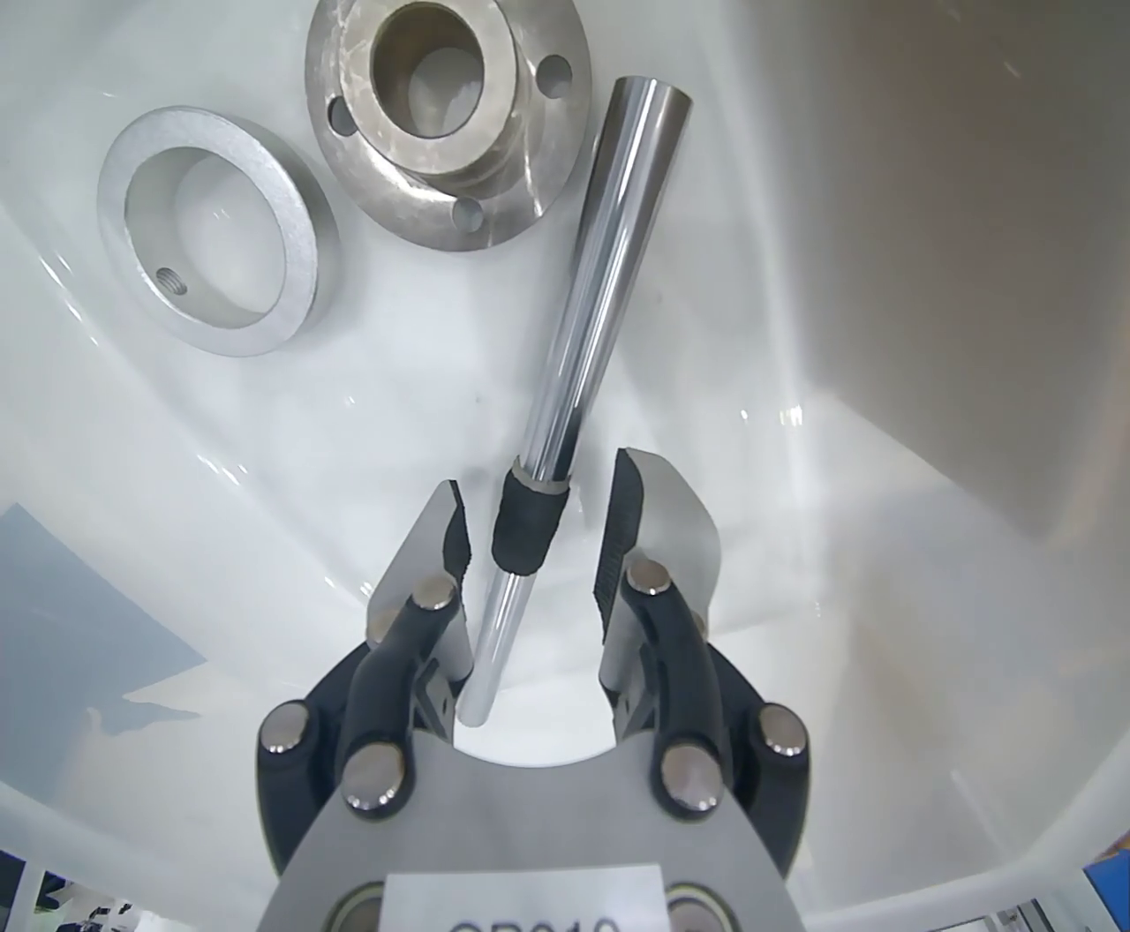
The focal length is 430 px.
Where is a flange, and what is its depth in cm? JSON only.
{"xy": [472, 185], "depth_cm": 9.4}
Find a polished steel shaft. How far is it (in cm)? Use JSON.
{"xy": [645, 117], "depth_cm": 8.5}
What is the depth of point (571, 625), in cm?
18.8
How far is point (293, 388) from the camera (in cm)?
13.0
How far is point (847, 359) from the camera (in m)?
0.118
